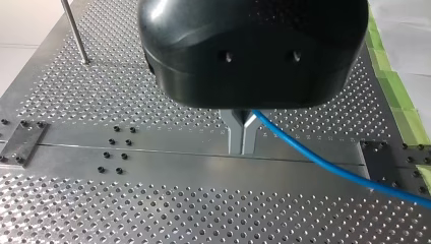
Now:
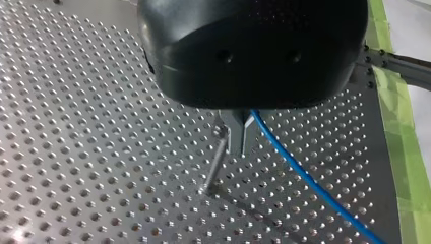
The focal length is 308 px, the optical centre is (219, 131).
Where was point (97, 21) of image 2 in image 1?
[160, 185]
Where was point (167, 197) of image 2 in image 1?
out of view
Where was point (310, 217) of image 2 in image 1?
out of view
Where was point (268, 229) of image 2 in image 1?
out of view
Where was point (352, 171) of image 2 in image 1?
out of view
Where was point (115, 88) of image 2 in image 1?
out of view
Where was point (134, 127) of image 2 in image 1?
out of view
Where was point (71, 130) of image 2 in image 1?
out of view
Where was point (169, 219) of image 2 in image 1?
out of view
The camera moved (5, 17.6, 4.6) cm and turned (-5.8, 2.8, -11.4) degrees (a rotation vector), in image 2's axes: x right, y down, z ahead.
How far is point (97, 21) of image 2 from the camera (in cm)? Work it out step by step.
In image 1: (160, 185)
Lens distortion: small
Corrected for the turn = (160, 185) rotated by (5.8, -2.8, 11.4) degrees = (139, 140)
Disparity in y = 140 − 21 = 119 px
Pixels from centre = 140 − 131 = 9 px
Depth = (focal length × move down − pixels from centre × move ahead) / disparity = (308 × 17.6 − 9 × 4.6) / 119 = (5420.8 − 41.4) / 119 = 5379.4 / 119 = 45.2 cm
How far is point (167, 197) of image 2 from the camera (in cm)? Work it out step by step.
In image 1: out of view, so can't triangulate
Depth by eye ≈ 32.7 cm
